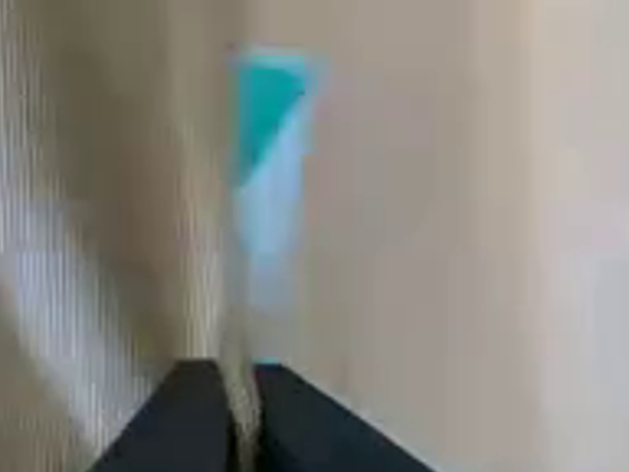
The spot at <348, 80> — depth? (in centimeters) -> approximately 15.1 cm
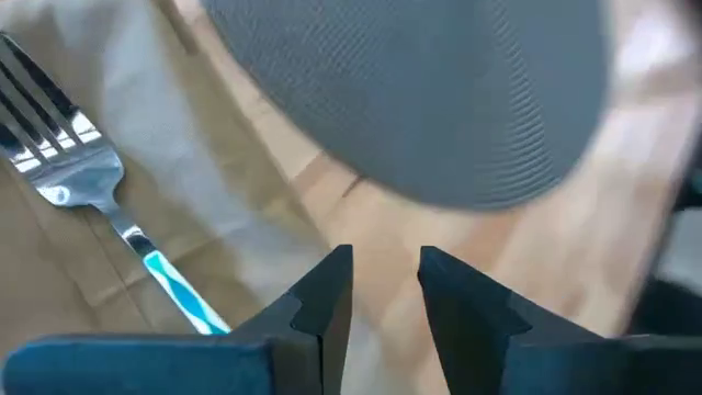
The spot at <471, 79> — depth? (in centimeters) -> approximately 24.4 cm
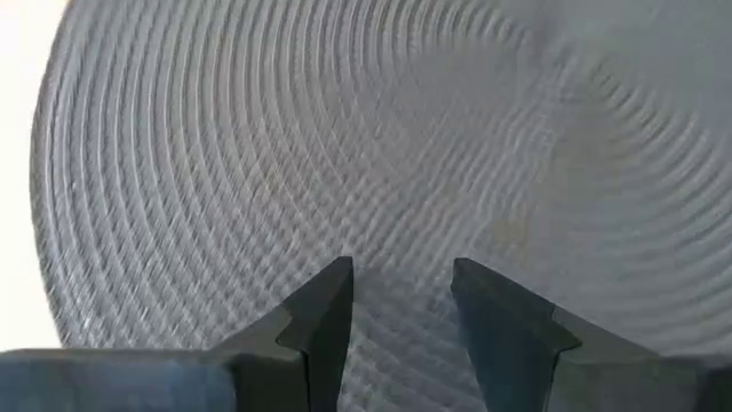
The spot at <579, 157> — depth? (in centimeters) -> approximately 12.6 cm
